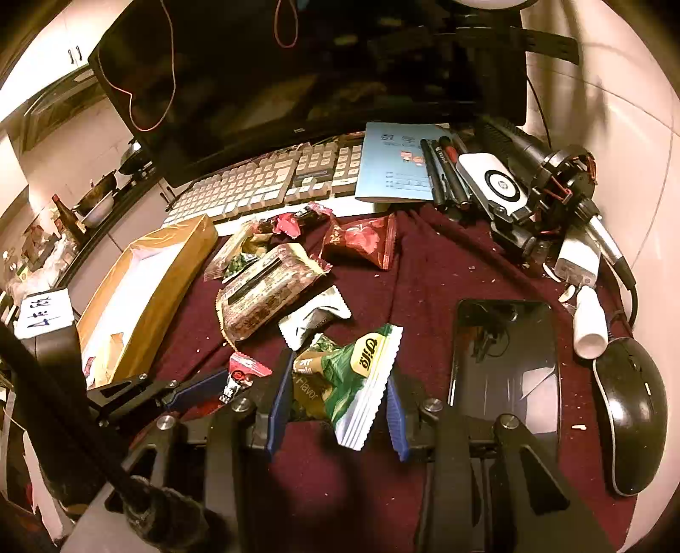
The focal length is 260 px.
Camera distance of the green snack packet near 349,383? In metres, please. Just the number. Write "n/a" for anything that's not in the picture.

0.099

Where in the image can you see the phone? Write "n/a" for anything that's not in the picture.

505,357

